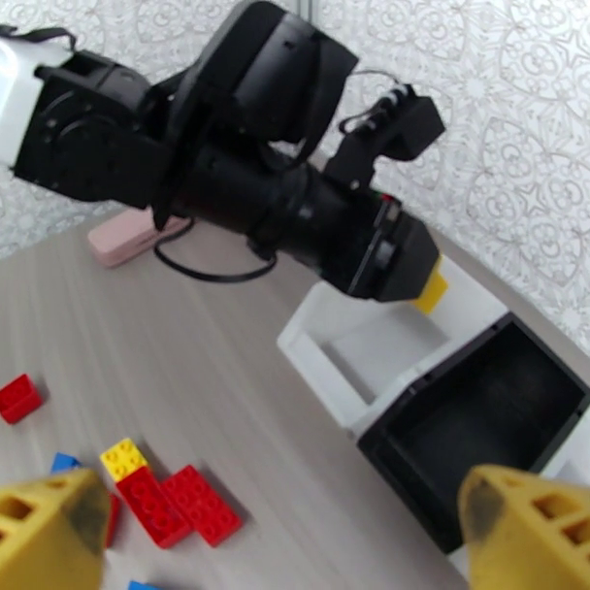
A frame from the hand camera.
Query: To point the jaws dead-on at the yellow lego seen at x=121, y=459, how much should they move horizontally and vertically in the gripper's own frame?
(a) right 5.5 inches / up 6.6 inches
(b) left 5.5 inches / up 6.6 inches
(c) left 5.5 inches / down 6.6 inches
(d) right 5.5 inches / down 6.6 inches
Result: (c)
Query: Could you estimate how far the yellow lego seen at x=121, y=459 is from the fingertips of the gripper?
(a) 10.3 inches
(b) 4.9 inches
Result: (a)
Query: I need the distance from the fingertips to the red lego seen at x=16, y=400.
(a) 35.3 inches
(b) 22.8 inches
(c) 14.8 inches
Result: (c)
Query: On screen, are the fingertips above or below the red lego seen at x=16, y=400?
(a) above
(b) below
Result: (b)
